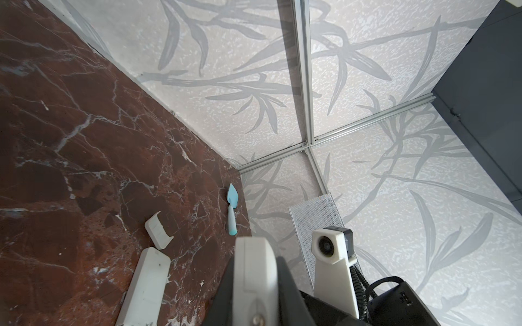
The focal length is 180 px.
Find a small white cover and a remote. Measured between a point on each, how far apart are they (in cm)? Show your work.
Small white cover: pixel (158, 229), depth ≈ 33.3 cm
Remote: pixel (253, 259), depth ≈ 7.0 cm
Offset in the image plane ≈ 19.9 cm
Depth offset = 33.3 - 7.0 = 26.3 cm
Distance = √(offset in the image plane² + depth offset²) = √(19.9² + 26.3²) = 33.0 cm
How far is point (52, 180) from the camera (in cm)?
21.4
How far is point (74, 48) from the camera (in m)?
0.291
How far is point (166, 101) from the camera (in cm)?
51.2
